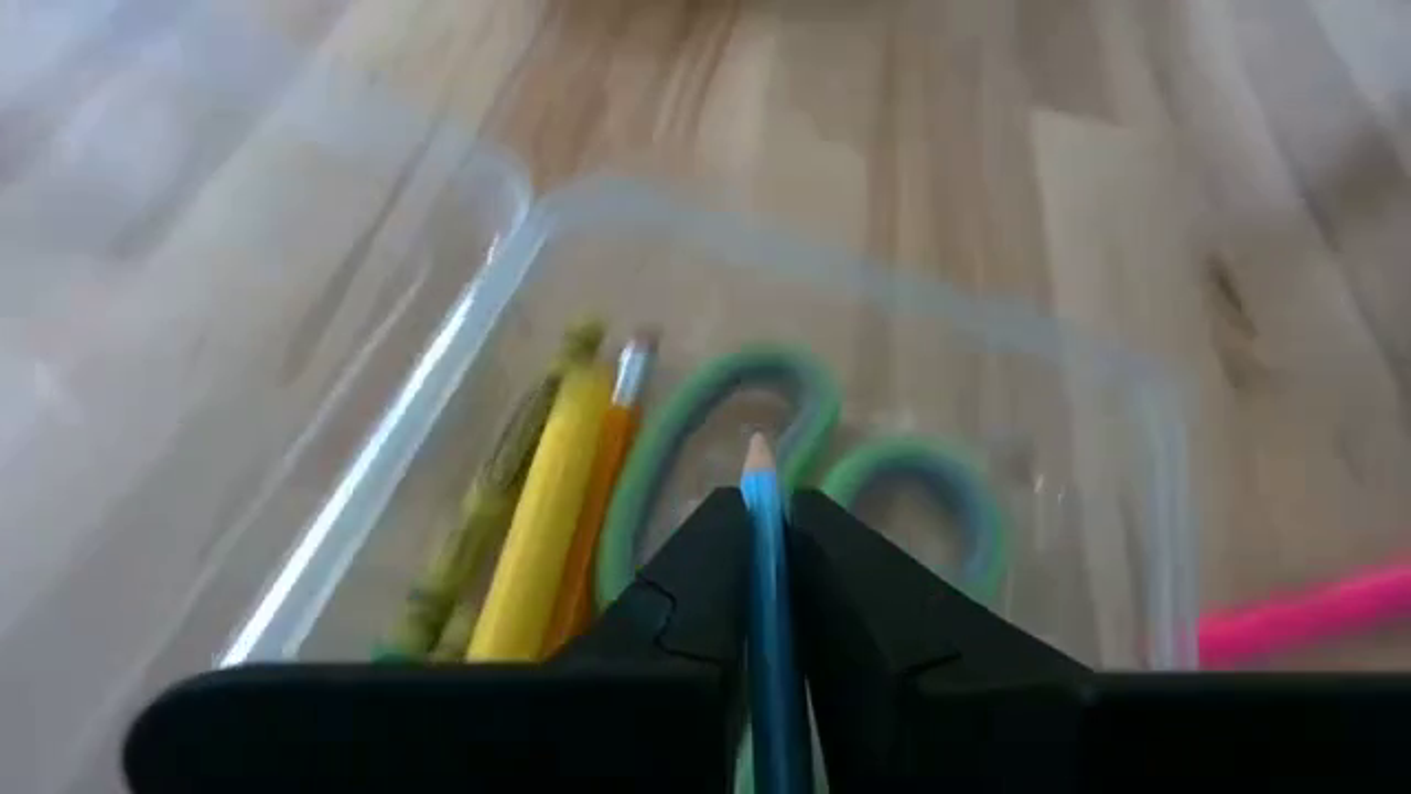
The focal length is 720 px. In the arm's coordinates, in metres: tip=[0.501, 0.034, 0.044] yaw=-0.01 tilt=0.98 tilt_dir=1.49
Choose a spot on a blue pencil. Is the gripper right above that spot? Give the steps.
Blue pencil: pixel (759, 497)
Spot straight below the gripper: (743, 614)
Gap right in the picture ≈ -0.004 m
Gap up in the picture ≈ 0.000 m
Picture right, in the arm's axes = (cos(yaw), sin(yaw)) = (cos(-0.01), sin(-0.01)) = (1.000, -0.010)
Picture up, in the arm's axes = (-sin(yaw), cos(yaw)) = (0.010, 1.000)
Move = gap right × picture right + gap up × picture up = -0.004 × (1.000, -0.010) + 0.000 × (0.010, 1.000) = (-0.004, 0.000) m
Target = tip + move = (0.501, 0.034) + (-0.004, 0.000) = (0.497, 0.034) m
Length of the move = √((-0.004)² + 0.000²) = 0.004 m
Lined up (within 0.02 m)? 0.004 < 0.02, so yes
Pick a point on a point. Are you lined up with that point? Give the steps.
Point: pixel (768, 585)
Spot straight below the gripper: (743, 614)
Gap right in the picture ≈ -0.004 m
Gap up in the picture ≈ -0.015 m, after correcting for the viewing angle (in raw pixels, the point is above the landing spot)
Picture right, in the arm's axes = (cos(yaw), sin(yaw)) = (cos(-0.01), sin(-0.01)) = (1.000, -0.010)
Picture up, in the arm's axes = (-sin(yaw), cos(yaw)) = (0.010, 1.000)
Move = gap right × picture right + gap up × picture up = -0.004 × (1.000, -0.010) + (-0.015) × (0.010, 1.000) = (-0.004, -0.015) m
Target = tip + move = (0.501, 0.034) + (-0.004, -0.015) = (0.497, 0.019) m
Length of the move = √((-0.004)² + (-0.015)²) = 0.016 m
Lined up (within 0.02 m)? 0.016 < 0.02, so yes
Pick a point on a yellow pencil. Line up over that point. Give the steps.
Yellow pencil: pixel (541, 550)
Spot straight below the gripper: (743, 614)
Gap right in the picture ≈ -0.038 m
Gap up in the picture ≈ 0.004 m
Picture right, in the arm's axes = (cos(yaw), sin(yaw)) = (cos(-0.01), sin(-0.01)) = (1.000, -0.010)
Picture up, in the arm's axes = (-sin(yaw), cos(yaw)) = (0.010, 1.000)
Move = gap right × picture right + gap up × picture up = -0.038 × (1.000, -0.010) + 0.004 × (0.010, 1.000) = (-0.038, 0.004) m
Target = tip + move = (0.501, 0.034) + (-0.038, 0.004) = (0.463, 0.038) m
Length of the move = √((-0.038)² + 0.004²) = 0.038 m
Lined up to begin with (within 0.02 m)? 0.038 ≥ 0.02, so no
